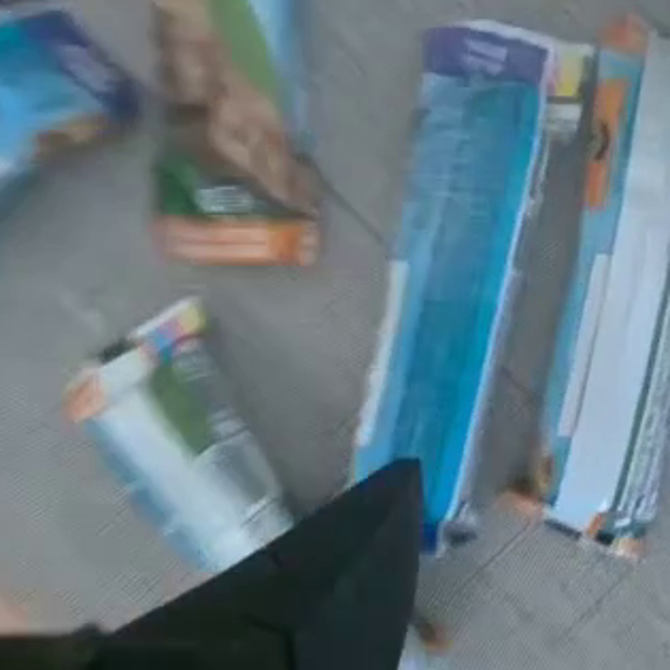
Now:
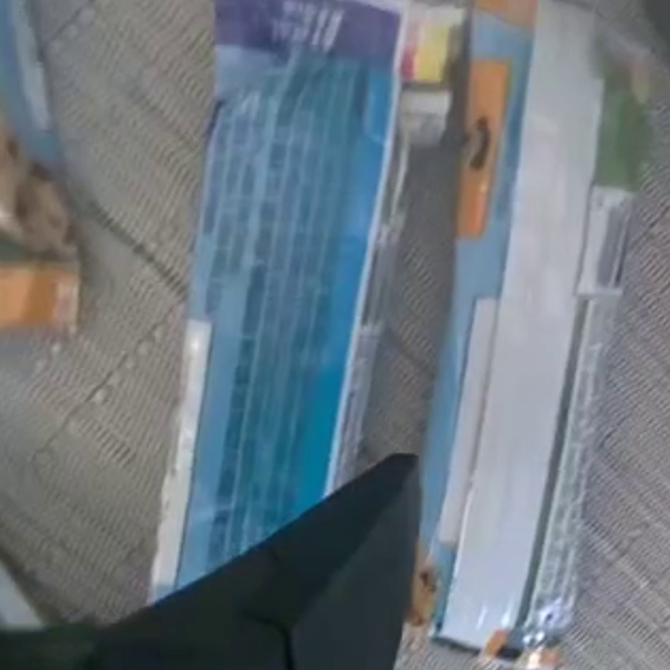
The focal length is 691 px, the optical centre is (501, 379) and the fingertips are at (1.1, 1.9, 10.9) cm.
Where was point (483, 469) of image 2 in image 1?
[591, 384]
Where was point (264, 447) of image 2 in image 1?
[441, 350]
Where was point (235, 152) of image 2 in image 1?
[431, 146]
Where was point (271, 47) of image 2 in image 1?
[458, 73]
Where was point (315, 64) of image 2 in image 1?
[487, 85]
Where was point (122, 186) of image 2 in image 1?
[349, 172]
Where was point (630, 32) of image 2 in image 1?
out of view
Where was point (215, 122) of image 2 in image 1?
[419, 125]
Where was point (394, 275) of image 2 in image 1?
[534, 236]
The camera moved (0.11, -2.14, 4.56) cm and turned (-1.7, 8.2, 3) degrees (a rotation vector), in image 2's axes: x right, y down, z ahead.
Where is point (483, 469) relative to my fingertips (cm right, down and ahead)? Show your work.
In image 1: (591, 384)
Lens distortion: small
With the camera's turn undone = (591, 384) rotated by (1.7, -8.2, -3) degrees = (491, 361)
Disparity in y = 361 - 469 = -108 px
Pixels from centre = 361 - 379 = -18 px
Depth = (focal length * move down - pixels from centre * move ahead) / disparity = (691 * (-2.14) - (-18) * 4.56) / (-108) = (-1478.74 - (-82.08)) / (-108) = -1396.66 / (-108) = 12.9 cm
Right of the camera = (x - centre x) * depth / focal length = (483 - 501) * 12.9 / 691 = -0.3 cm
Down from the camera = (y - centre y) * depth / focal length = (469 - 379) * 12.9 / 691 = 1.7 cm
Offset = (right, down, depth) - fingertips = (-0.3, 1.7, 12.9) - (1.1, 1.9, 10.9) = (-1.4, -0.2, 2.0) cm
Is that point where the fingertips would close? no
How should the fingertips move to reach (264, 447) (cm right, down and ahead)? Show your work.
In image 1: (441, 350)
Lens distortion: small
With the camera's turn undone = (441, 350) rotated by (1.7, -8.2, -3) degrees = (337, 334)
Disparity in y = 334 - 447 = -113 px
Pixels from centre = 334 - 379 = -45 px
Depth = (focal length * move down - pixels from centre * move ahead) / disparity = (691 * (-2.14) - (-45) * 4.56) / (-113) = (-1478.74 - (-205.2)) / (-113) = -1273.54 / (-113) = 11.3 cm
Right of the camera = (x - centre x) * depth / focal length = (264 - 501) * 11.3 / 691 = -3.9 cm
Down from the camera = (y - centre y) * depth / focal length = (447 - 379) * 11.3 / 691 = 1.1 cm
Offset = (right, down, depth) - fingertips = (-3.9, 1.1, 11.3) - (1.1, 1.9, 10.9) = (-5.0, -0.8, 0.4) cm
Is that point where the fingertips would close? maybe
